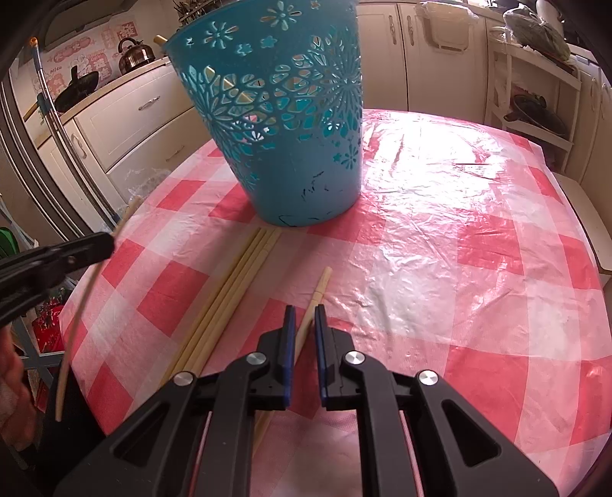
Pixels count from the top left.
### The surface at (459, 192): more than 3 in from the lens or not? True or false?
True

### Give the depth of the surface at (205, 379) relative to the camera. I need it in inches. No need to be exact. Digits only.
3

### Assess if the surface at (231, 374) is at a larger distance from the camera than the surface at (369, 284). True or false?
False

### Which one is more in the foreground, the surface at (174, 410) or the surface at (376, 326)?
surface at (174, 410)

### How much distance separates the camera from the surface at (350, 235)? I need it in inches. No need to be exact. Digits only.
7

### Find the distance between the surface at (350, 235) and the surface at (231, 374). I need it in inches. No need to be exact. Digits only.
5

